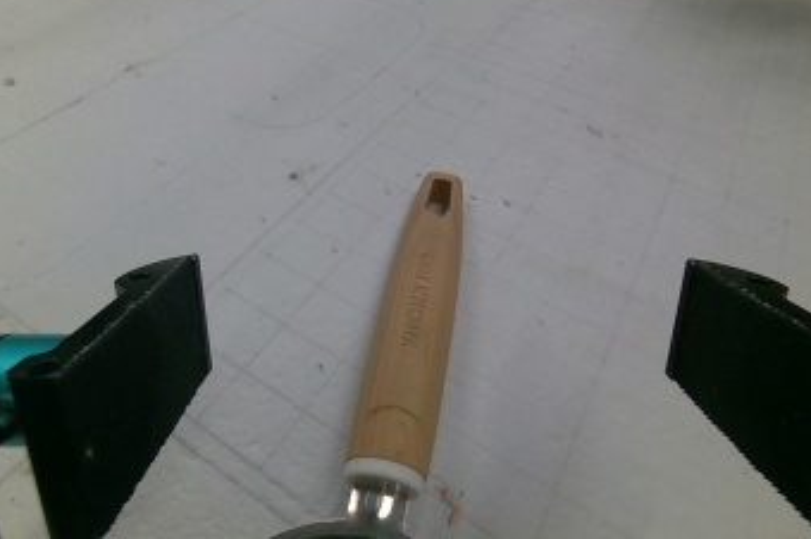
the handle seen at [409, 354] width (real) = 21 millimeters
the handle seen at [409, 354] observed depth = 141 millimeters
